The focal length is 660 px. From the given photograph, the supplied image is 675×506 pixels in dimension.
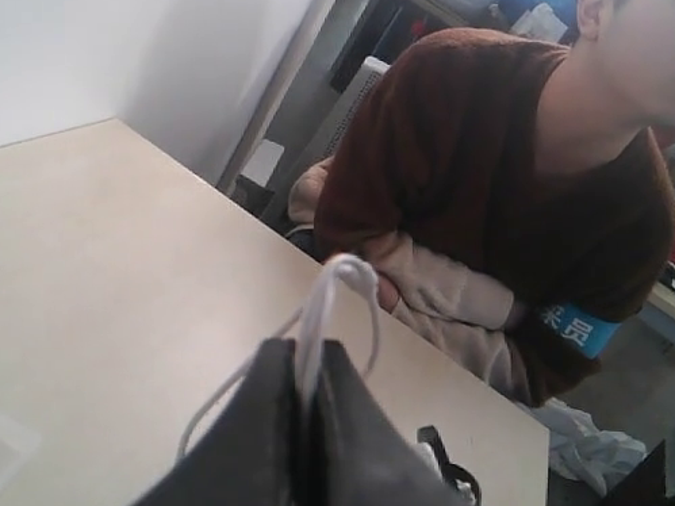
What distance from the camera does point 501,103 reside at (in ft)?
2.457

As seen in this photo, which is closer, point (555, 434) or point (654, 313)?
point (654, 313)

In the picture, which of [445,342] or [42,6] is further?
[445,342]

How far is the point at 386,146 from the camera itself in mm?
820

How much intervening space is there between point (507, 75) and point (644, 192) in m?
0.200

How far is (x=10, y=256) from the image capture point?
1.958 ft

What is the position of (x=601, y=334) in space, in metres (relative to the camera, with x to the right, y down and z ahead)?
(0.331, 0.102, 0.874)

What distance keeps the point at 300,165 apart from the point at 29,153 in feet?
1.765

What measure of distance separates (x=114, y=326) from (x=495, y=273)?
1.599ft

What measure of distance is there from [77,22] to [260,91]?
0.640m

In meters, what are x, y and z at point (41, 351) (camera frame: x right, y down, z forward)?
(-0.240, 0.079, 0.535)

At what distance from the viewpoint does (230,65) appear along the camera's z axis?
1.111 metres

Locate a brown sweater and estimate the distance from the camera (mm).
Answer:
(506, 173), 780 mm

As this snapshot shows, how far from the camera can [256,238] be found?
832mm

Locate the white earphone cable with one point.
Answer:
(313, 332)

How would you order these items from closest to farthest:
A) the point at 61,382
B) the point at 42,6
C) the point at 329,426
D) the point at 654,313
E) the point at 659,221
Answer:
the point at 329,426 < the point at 61,382 < the point at 42,6 < the point at 659,221 < the point at 654,313

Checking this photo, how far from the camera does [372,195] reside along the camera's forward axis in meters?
0.854

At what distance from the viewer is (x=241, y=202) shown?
3.516ft

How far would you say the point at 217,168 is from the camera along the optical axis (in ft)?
4.522
